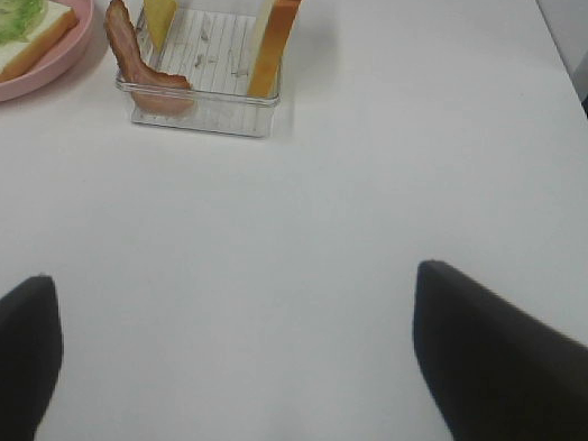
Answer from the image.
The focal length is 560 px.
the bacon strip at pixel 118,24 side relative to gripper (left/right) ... left
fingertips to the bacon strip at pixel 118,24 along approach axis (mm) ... 346
